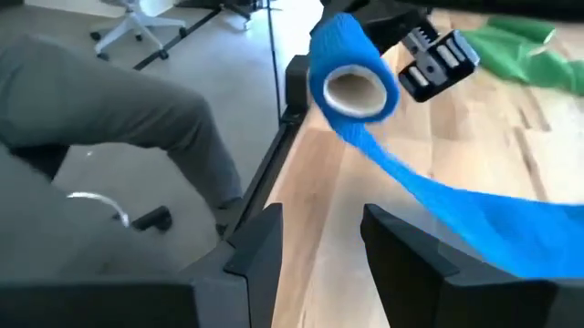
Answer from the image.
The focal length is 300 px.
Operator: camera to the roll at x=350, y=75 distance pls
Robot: 4.3 inches.
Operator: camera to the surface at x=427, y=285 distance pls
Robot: 2.5 inches.
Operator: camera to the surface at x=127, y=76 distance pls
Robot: 23.3 inches.
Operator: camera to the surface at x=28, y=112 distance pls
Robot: 19.0 inches.
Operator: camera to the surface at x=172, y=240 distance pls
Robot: 41.3 inches.
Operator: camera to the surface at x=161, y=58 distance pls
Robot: 78.8 inches.
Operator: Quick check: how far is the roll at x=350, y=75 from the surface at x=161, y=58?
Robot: 87.9 inches.
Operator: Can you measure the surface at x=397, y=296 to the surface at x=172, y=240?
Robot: 43.6 inches.
